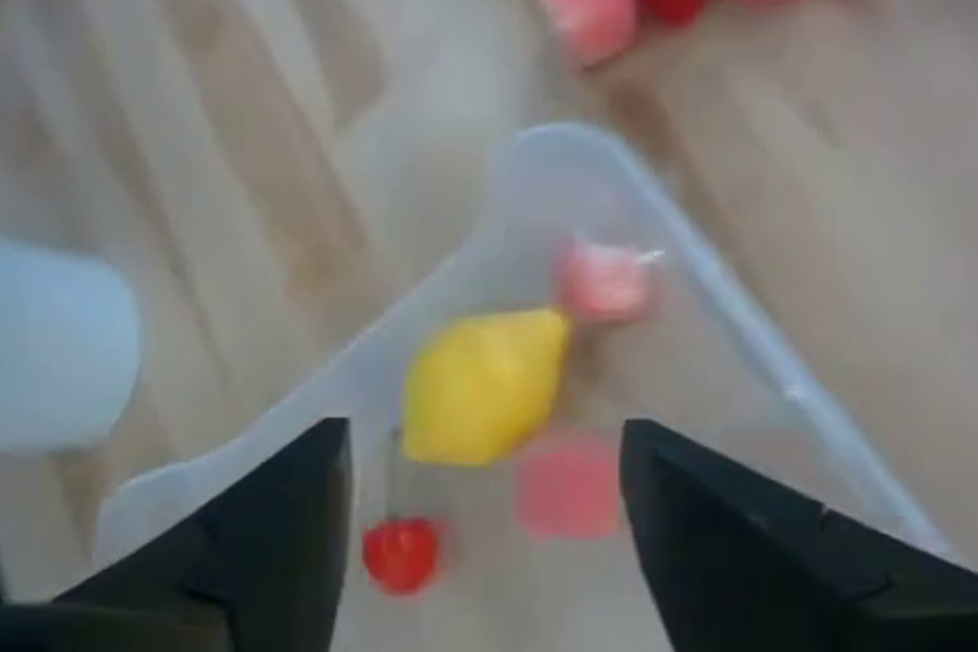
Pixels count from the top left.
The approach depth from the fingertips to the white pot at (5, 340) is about 17cm.
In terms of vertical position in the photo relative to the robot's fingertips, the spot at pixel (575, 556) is further down.
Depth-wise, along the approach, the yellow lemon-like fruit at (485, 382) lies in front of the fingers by 9cm.
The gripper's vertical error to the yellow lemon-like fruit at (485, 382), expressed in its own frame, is 3cm down.
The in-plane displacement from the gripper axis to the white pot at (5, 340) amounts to 18cm left and 5cm down.
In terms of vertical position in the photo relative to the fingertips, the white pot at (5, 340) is further up.
